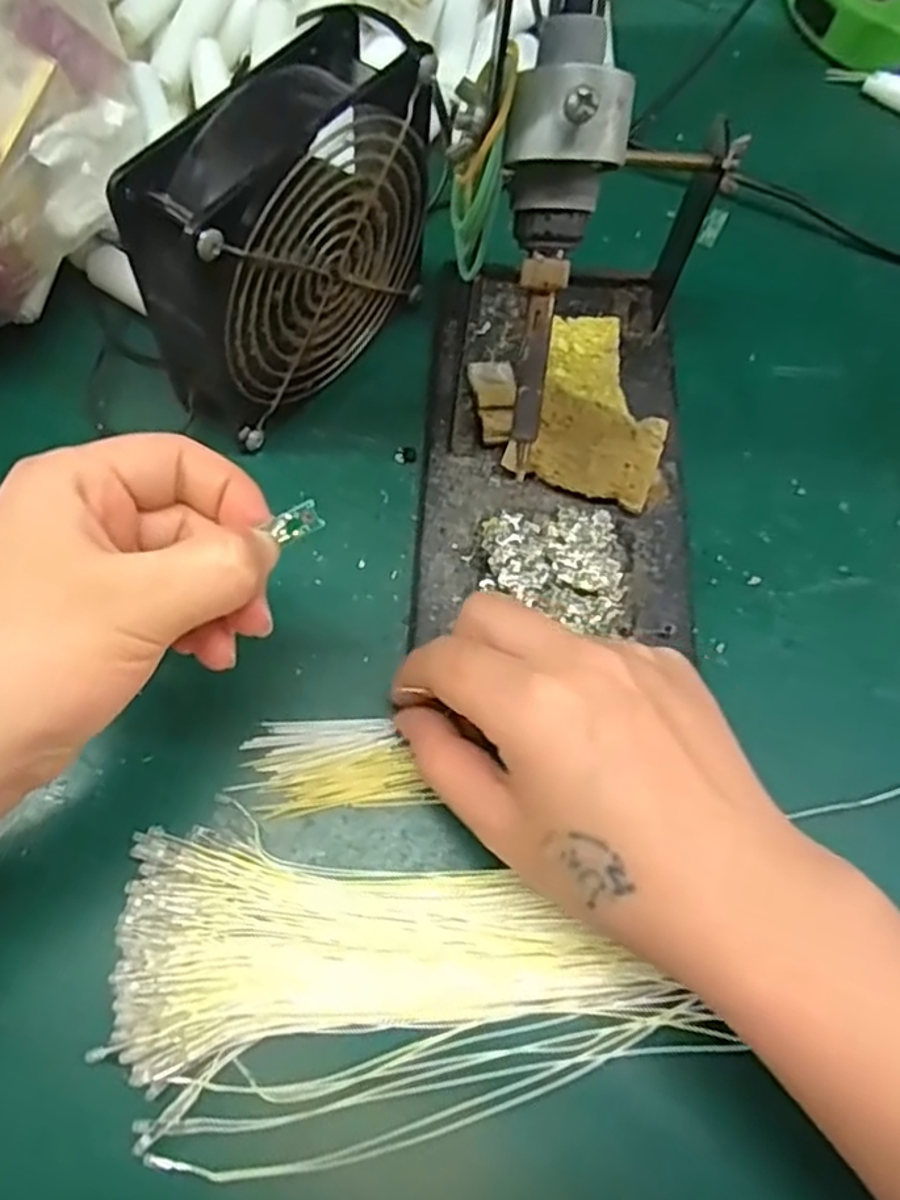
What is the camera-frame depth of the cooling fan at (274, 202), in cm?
31.0
